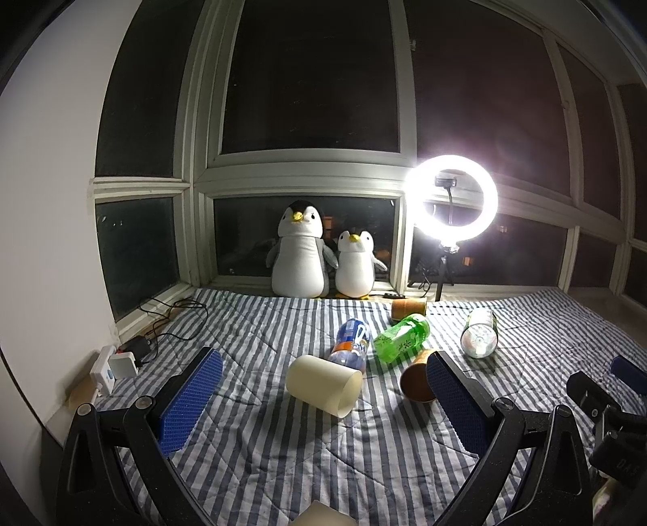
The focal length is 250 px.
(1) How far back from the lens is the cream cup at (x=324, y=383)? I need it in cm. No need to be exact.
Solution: 31 centimeters from the camera.
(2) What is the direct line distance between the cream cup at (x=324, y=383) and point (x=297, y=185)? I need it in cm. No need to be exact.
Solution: approx 60 centimeters
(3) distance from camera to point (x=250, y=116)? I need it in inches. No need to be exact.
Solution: Point (x=250, y=116) sits about 27 inches away.
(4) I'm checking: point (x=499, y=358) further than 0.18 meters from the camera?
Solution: Yes
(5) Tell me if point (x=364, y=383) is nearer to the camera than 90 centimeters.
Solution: Yes
